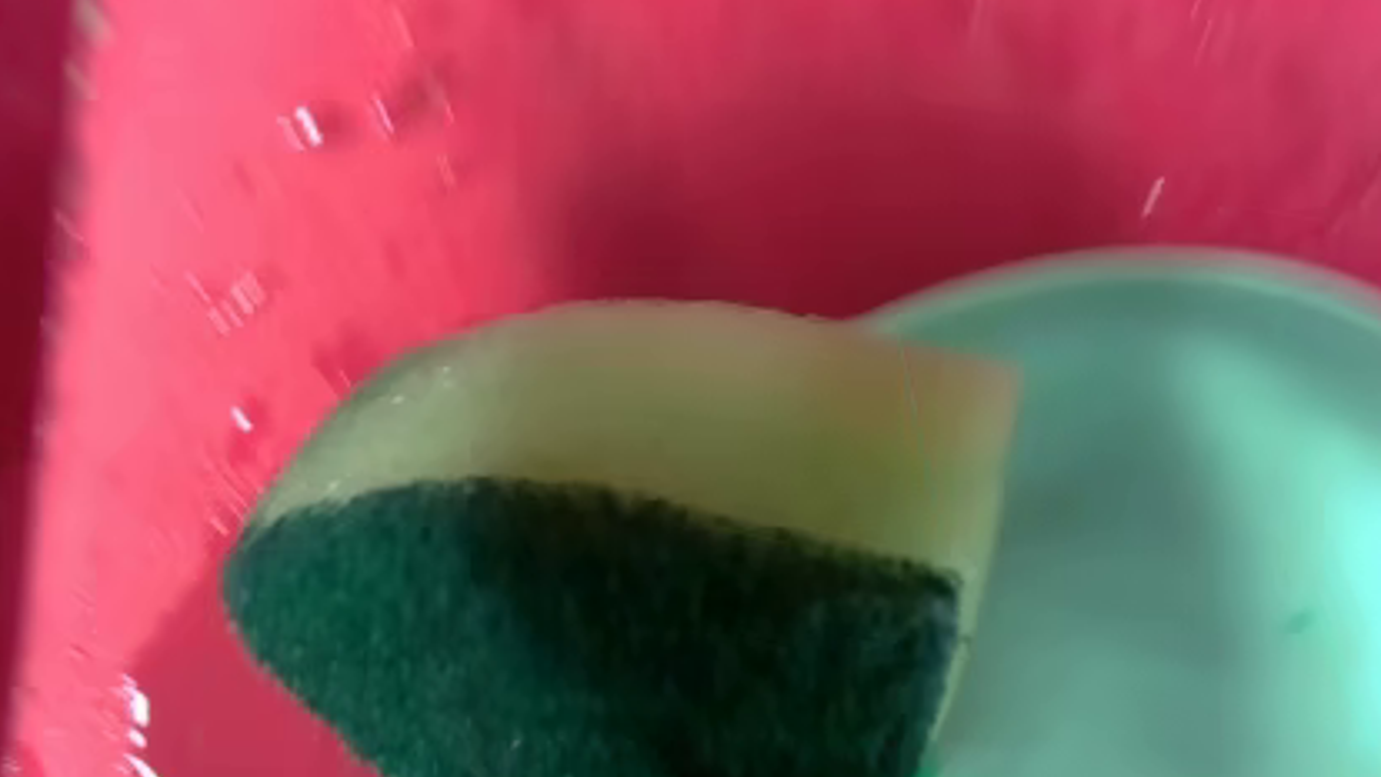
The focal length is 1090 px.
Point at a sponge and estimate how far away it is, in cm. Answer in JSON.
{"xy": [605, 568], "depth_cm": 7.2}
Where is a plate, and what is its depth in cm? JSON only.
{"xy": [1295, 668], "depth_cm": 16.2}
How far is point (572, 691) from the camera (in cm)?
7.4
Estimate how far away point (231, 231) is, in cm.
11.2
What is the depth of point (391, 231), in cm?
11.6
